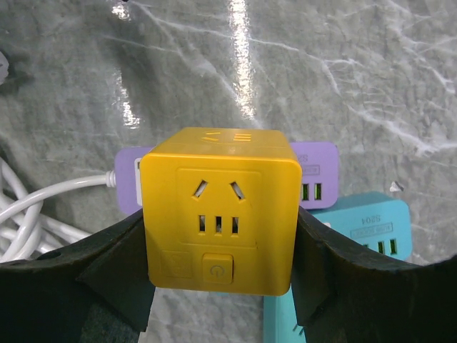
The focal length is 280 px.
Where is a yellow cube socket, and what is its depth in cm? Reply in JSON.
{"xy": [220, 214], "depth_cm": 10.3}
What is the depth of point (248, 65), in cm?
22.0
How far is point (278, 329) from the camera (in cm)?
20.7
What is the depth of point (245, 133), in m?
0.140
